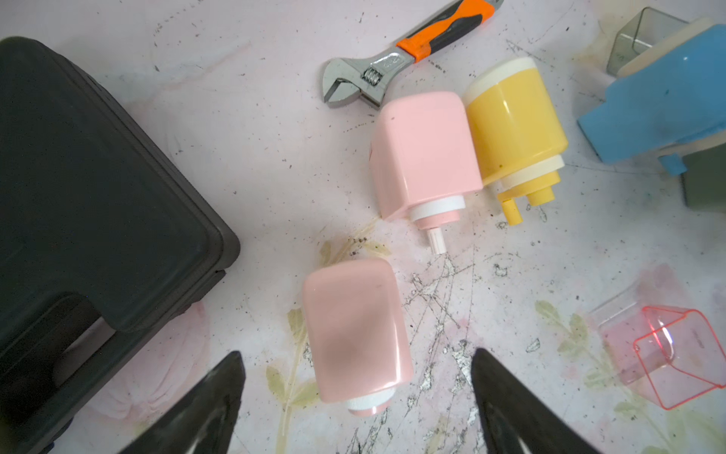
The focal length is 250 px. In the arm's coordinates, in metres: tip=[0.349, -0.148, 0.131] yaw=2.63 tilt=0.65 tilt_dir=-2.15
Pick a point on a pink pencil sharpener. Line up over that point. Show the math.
Pink pencil sharpener: at (356, 334)
Spot straight below the gripper: (354, 337)
Offset right in the picture ≈ 0.000 m
Offset up in the picture ≈ 0.001 m
Picture right, in the arm's axes = (cos(yaw), sin(yaw)) = (cos(2.63), sin(2.63)) = (-0.872, 0.490)
Picture up, in the arm's axes = (-sin(yaw), cos(yaw)) = (-0.490, -0.872)
Move = offset right · picture right + offset up · picture up = 0.000 · (-0.872, 0.490) + 0.001 · (-0.490, -0.872) = (0.000, -0.001) m
Target = tip + move = (0.349, -0.148) + (0.000, -0.001) = (0.349, -0.149) m
Distance to move = √(0.000² + (-0.001)²) = 0.001 m
Lined up already (within 0.02 m)? 0.001 < 0.02, so yes
